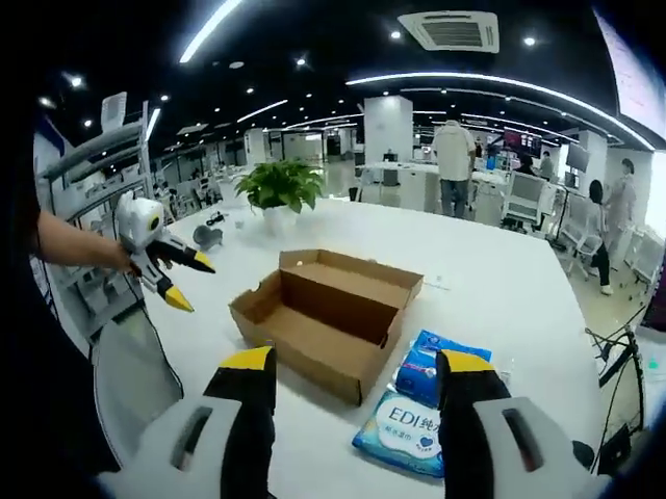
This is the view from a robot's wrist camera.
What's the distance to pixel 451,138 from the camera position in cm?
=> 210 centimeters
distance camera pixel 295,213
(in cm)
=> 90 centimeters
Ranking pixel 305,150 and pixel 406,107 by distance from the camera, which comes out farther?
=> Pixel 305,150
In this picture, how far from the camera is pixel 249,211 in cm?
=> 128 centimeters
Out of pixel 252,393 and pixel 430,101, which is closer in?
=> Pixel 252,393
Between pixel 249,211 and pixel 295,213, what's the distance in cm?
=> 57 centimeters
